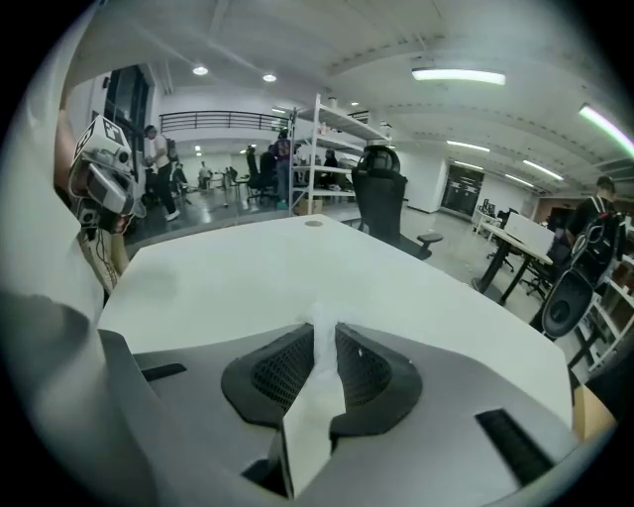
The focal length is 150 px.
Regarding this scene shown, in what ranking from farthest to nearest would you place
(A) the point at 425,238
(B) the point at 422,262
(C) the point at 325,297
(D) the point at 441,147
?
1. (D) the point at 441,147
2. (A) the point at 425,238
3. (B) the point at 422,262
4. (C) the point at 325,297

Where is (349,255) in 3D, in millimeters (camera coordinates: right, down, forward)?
(52, 10, 302)

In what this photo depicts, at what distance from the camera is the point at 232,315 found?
15.5cm

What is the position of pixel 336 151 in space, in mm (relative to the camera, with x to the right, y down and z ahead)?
(266, -2140, 2838)

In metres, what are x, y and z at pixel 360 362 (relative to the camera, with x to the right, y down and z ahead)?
(0.022, 0.066, 0.076)

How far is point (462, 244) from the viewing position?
2761 millimetres

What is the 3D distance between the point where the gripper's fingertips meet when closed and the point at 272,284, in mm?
125

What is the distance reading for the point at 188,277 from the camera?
19.7 cm

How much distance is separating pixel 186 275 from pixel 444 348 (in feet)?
1.262

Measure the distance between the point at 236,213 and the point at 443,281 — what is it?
9.251 ft

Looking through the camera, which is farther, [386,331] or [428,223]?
[428,223]

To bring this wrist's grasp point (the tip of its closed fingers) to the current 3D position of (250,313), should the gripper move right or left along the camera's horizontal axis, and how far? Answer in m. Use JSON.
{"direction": "left", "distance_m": 0.082}

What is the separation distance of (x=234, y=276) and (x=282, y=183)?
311.1 centimetres

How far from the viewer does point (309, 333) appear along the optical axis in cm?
9.7

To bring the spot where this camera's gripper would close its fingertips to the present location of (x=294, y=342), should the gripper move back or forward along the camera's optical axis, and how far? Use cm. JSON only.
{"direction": "back", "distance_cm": 2.5}

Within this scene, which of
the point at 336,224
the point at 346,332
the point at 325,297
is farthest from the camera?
the point at 336,224

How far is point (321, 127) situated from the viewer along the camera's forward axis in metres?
1.730

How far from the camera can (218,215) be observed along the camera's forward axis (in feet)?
7.274

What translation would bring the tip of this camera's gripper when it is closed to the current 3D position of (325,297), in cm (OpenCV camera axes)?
(0.9, 1.0, 9.1)

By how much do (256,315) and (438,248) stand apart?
3183 millimetres

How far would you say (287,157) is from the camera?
2663 mm

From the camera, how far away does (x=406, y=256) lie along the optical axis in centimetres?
31.5

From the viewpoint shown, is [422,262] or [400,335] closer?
[400,335]

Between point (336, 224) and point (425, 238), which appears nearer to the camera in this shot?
point (336, 224)

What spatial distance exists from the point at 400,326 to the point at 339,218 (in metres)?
2.725

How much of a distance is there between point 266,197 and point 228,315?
350.6 cm

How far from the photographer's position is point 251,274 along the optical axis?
0.225m
